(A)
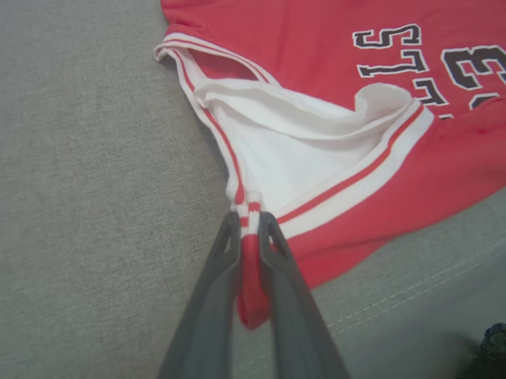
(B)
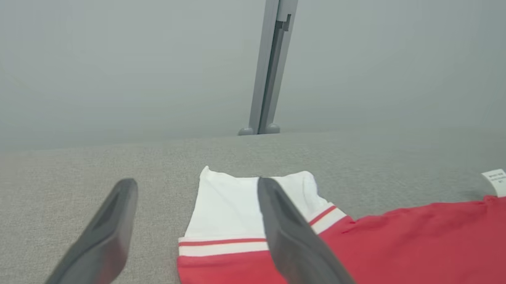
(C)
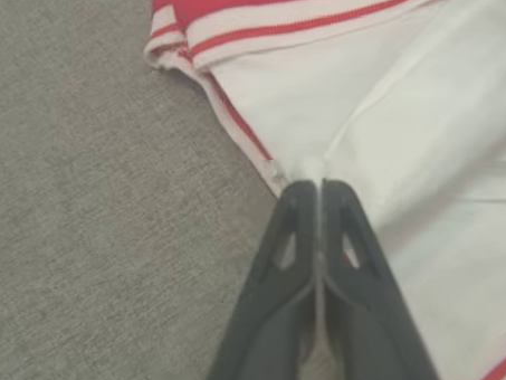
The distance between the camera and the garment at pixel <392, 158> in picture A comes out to 14.0 cm.
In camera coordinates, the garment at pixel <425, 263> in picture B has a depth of 26.3 cm.
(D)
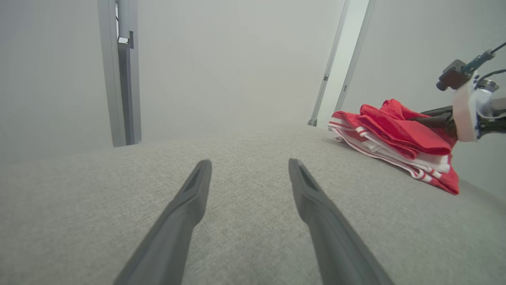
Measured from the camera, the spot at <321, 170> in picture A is 14.0 cm away.
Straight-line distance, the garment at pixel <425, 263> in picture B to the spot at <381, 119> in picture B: 70.9 cm.
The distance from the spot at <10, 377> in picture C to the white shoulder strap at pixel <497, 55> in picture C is 15.7 cm.
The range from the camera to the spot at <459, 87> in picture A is 19.3 cm.
